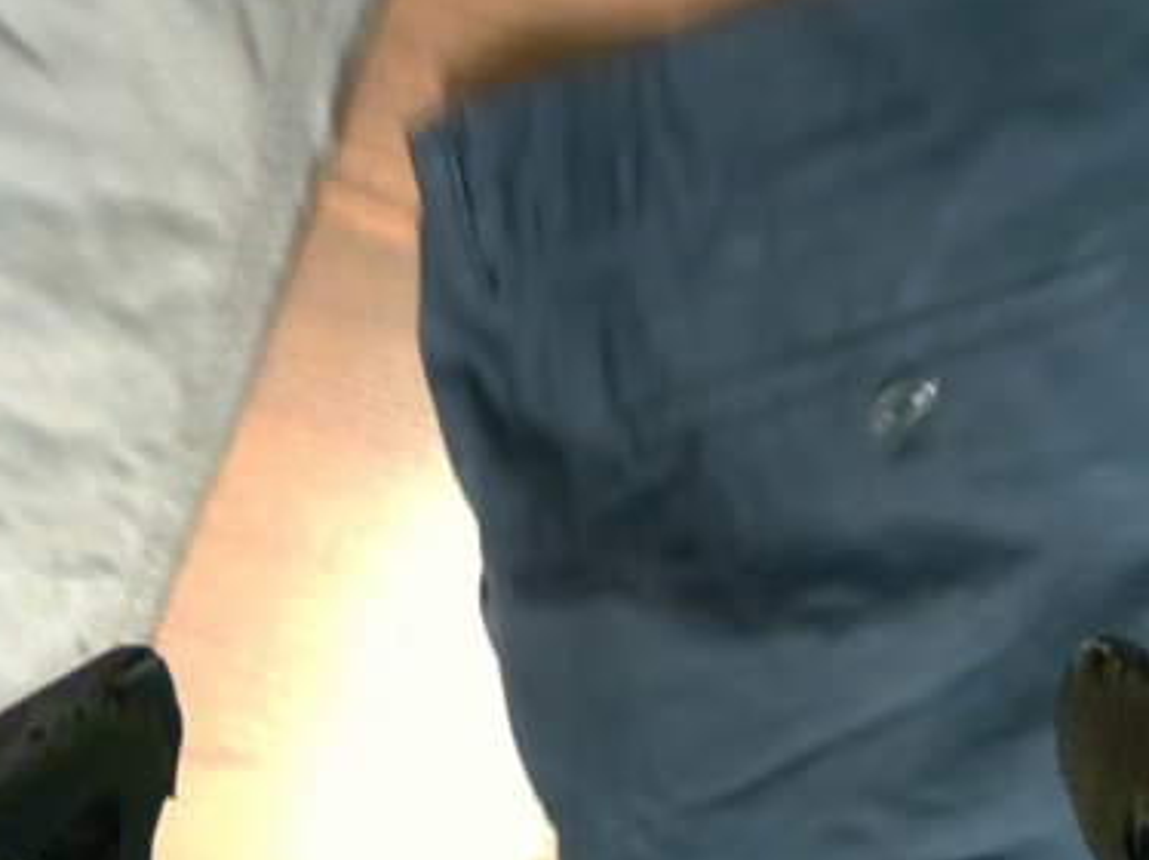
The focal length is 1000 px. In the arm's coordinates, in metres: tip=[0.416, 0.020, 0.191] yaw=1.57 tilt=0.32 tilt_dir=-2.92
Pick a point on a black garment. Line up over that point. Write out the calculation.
Black garment: pixel (1012, 308)
Going straight down, the gripper lands at: (665, 364)
Error right in the image ≈ 0.096 m
Error up in the image ≈ 0.018 m
Image right, in the arm's axes = (cos(yaw), sin(yaw)) = (cos(1.57), sin(1.57)) = (0.001, 1.000)
Image up, in the arm's axes = (-sin(yaw), cos(yaw)) = (-1.000, 0.001)
Move = error right × image right + error up × image up = 0.096 × (0.001, 1.000) + 0.018 × (-1.000, 0.001) = (-0.018, 0.096) m
New position = tip + move = (0.416, 0.020) + (-0.018, 0.096) = (0.398, 0.116) m
Distance to move = √((-0.018)² + 0.096²) = 0.098 m
Lined up before the move (within 0.02 m)? 0.098 ≥ 0.02, so no
